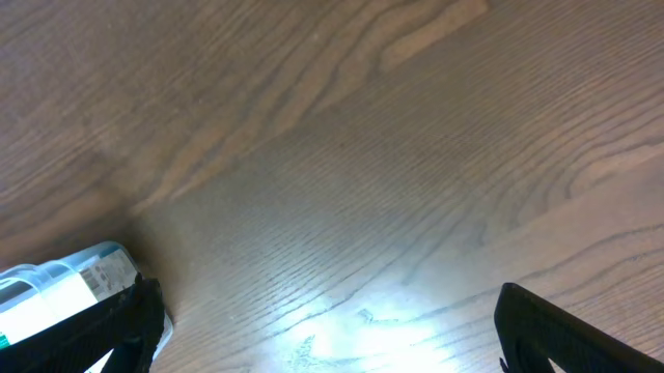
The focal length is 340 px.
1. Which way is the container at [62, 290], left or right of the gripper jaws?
left
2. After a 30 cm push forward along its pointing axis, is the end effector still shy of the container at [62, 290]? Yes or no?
no
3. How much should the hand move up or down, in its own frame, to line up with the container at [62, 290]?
down: 10.6 cm
